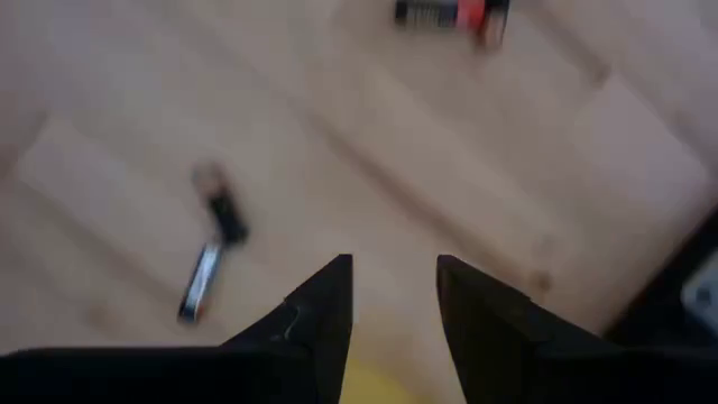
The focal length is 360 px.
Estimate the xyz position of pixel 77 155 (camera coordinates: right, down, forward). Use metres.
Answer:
(-0.164, -0.028, 0.207)

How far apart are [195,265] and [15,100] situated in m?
0.13

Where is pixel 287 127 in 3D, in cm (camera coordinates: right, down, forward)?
(-4.3, -4.4, 21.0)

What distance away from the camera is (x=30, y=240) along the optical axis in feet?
0.70

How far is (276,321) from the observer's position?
6.4 centimetres

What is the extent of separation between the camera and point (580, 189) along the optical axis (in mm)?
224

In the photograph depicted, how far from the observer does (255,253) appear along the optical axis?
0.22 metres

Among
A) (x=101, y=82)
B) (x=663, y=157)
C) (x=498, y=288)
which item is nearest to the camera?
(x=498, y=288)

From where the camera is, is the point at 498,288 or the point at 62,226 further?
the point at 62,226

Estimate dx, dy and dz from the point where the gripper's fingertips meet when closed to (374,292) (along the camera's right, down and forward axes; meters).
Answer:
(-0.003, 0.037, 0.117)

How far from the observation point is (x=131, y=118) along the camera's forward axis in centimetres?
20.5

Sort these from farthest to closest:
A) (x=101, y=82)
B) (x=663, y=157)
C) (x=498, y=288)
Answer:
(x=663, y=157), (x=101, y=82), (x=498, y=288)

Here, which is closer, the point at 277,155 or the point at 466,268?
the point at 466,268

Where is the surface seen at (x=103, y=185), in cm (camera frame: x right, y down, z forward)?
(-15.1, -1.0, 21.0)

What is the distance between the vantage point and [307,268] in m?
0.22

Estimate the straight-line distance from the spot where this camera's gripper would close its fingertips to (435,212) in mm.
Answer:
118

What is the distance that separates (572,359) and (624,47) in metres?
0.24

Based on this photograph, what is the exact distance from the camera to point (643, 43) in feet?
0.70

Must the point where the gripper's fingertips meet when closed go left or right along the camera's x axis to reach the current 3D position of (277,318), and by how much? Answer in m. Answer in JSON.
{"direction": "left", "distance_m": 0.026}

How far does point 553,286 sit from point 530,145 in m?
0.09

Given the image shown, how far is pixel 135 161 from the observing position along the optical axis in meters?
0.21

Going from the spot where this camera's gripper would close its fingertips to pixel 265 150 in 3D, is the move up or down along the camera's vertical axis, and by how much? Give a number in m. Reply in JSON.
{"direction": "up", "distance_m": 0.049}

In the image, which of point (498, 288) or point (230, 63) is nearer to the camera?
point (498, 288)

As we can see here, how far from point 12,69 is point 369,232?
0.716 ft

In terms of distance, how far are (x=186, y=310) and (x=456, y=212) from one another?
17.2cm

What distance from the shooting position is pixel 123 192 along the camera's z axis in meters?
0.21

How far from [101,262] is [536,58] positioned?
28.5cm
